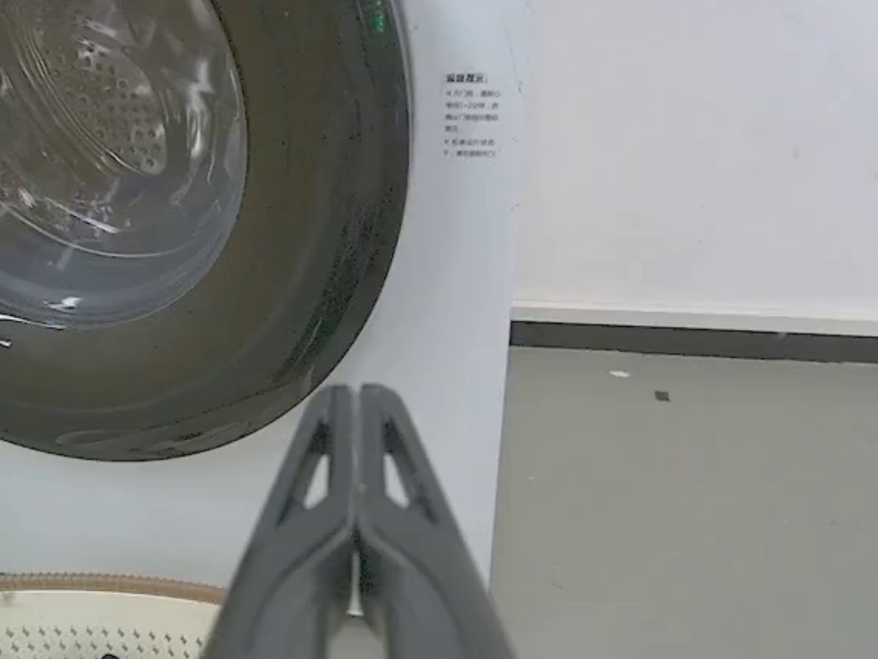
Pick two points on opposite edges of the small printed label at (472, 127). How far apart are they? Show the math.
True size ≈ 4.5 cm
Edge pixels: (472, 73), (472, 158)
Size in pixels = 158 − 73 = 85 px
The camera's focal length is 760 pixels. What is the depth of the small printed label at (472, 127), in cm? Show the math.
Depth = focal length × true size / size in pixels = 760 × 4.5 / 85 = 40.2 cm
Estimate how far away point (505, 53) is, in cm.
39.9
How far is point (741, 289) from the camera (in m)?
0.991
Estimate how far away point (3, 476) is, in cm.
66.5
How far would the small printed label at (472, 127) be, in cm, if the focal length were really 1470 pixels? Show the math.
Depth = focal length × true size / size in pixels = 1470 × 4.5 / 85 = 77.8 cm
